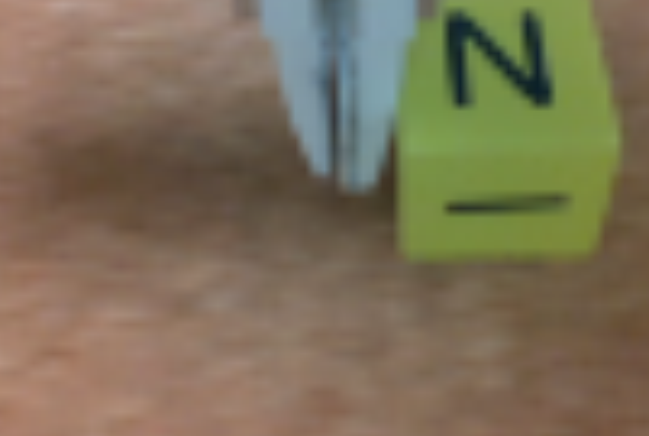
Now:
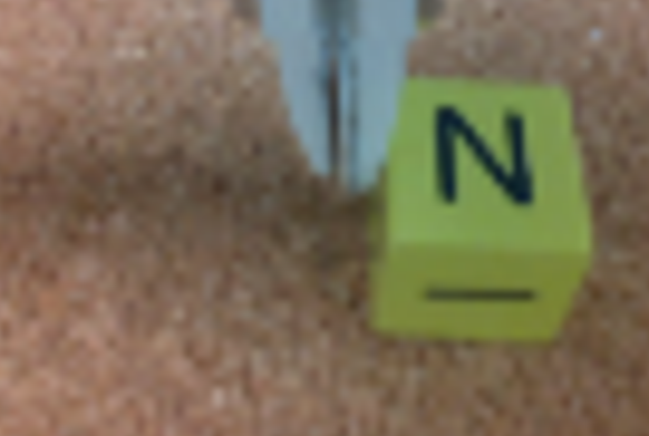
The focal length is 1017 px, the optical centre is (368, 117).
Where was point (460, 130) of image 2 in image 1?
moved
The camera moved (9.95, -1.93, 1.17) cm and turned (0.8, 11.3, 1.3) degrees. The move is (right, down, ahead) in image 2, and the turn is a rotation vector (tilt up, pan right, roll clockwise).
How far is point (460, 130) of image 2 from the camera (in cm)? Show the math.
Same point in image 1: it moved, so can't triangulate
Depth ≈ 17.9 cm
